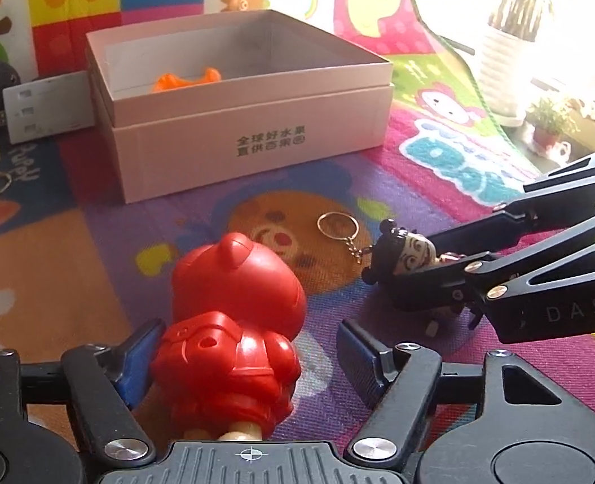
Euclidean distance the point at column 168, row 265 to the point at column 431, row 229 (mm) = 157
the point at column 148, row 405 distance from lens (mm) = 152
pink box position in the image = column 248, row 123
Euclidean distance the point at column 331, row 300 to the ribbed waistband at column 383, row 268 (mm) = Ribbed waistband not visible.
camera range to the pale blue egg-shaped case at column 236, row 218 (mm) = Not found.
